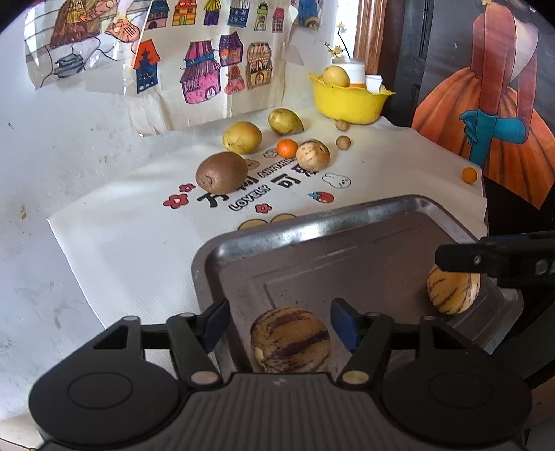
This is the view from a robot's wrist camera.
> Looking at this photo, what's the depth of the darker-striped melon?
Close to 127 mm.
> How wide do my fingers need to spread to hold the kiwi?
Probably around 55 mm.
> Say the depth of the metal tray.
266 mm from the camera.
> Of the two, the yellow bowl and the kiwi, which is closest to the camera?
I'd say the kiwi.
